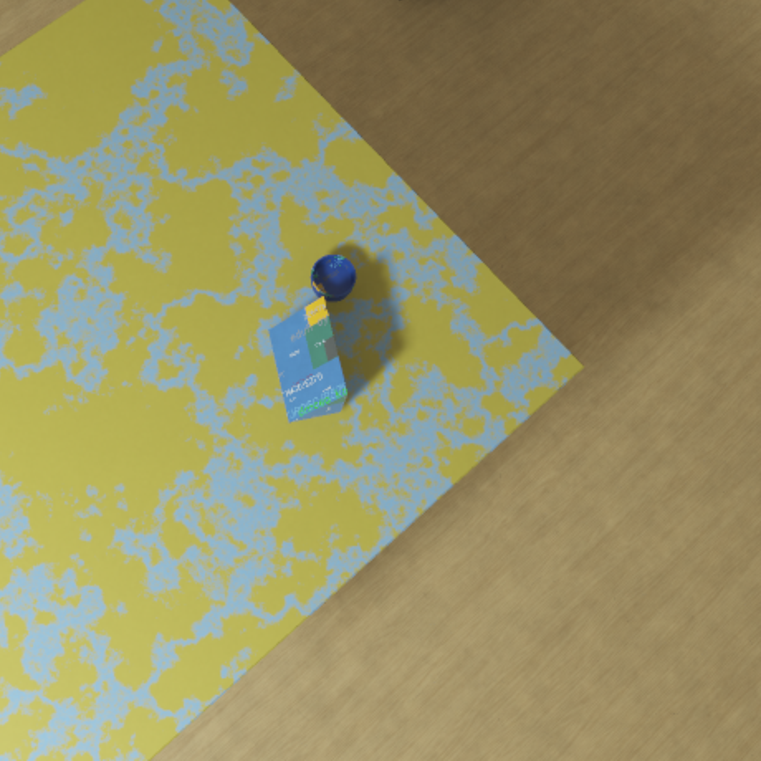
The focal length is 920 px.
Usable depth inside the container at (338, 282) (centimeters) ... 1.9
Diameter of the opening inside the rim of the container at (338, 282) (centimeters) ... 5.2
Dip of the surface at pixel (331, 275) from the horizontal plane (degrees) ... 0
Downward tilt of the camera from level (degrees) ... 73
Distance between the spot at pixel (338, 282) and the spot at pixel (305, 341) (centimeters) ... 11.3
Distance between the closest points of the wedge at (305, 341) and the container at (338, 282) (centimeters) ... 2.6
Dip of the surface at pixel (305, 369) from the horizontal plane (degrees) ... 54
